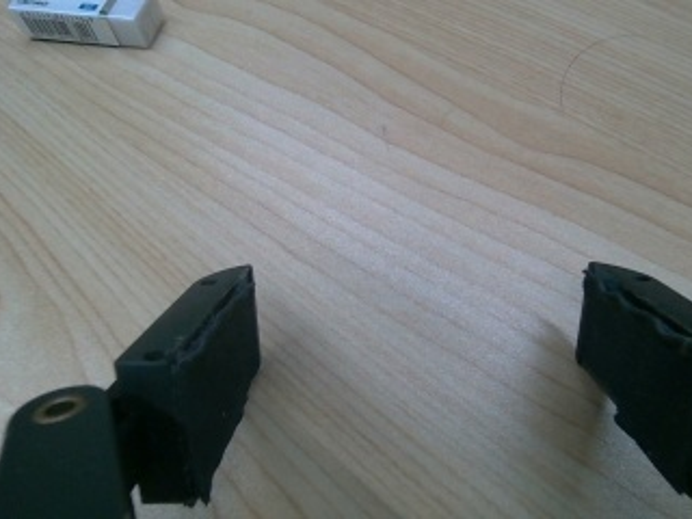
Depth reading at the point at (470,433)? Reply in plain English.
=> 3.8 inches from the camera.
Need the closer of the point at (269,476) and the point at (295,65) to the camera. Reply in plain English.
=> The point at (269,476) is the nearer one.
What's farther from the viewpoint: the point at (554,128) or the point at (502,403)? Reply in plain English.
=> Probably the point at (554,128).
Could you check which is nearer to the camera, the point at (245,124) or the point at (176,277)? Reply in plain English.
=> The point at (176,277), by the look of it.
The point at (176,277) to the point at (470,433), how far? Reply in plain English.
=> About 3.1 inches, straight-line.
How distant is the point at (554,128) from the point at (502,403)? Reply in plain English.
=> About 3.3 inches.
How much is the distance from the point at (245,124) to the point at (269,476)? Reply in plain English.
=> 3.9 inches or so.
